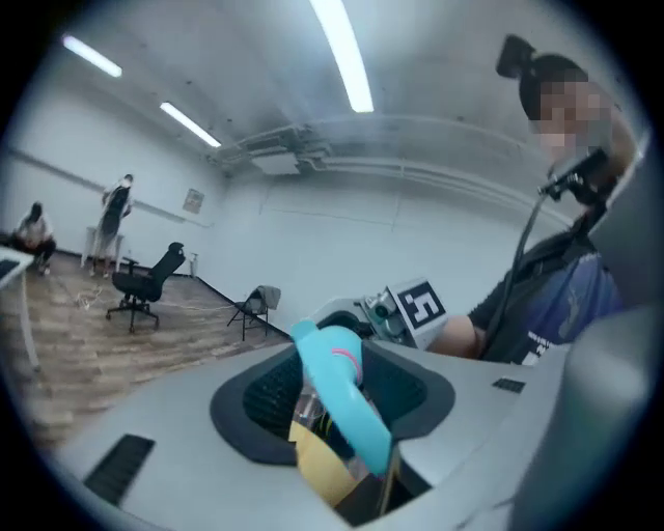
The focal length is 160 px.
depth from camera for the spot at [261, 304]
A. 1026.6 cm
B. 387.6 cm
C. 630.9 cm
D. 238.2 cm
D.
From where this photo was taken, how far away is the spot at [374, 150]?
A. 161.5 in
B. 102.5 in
B.
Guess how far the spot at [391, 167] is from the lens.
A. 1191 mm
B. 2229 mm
B.
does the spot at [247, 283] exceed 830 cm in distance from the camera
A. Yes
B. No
B.
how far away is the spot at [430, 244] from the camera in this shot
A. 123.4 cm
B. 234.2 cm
B.
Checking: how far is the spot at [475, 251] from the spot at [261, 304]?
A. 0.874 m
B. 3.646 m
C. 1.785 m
B.
